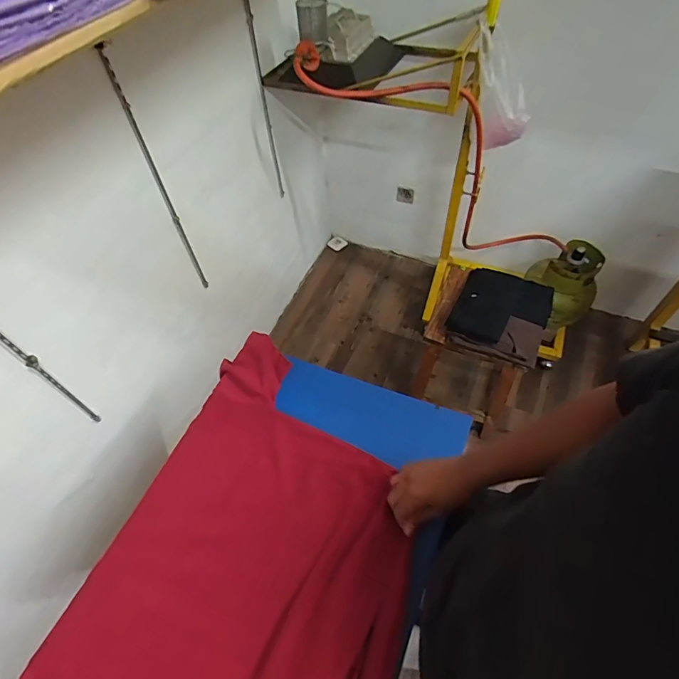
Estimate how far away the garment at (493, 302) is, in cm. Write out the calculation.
Edges: (458, 297), (546, 325)
Real size: about 26.5 cm
Apparent size = sqrt((546 - 458)^2 + (325 - 297)^2) = 92 px
Focal length: about 430 px
Depth = focal length * real size / apparent size = 430 * 26.5 / 92 = 123.9 cm
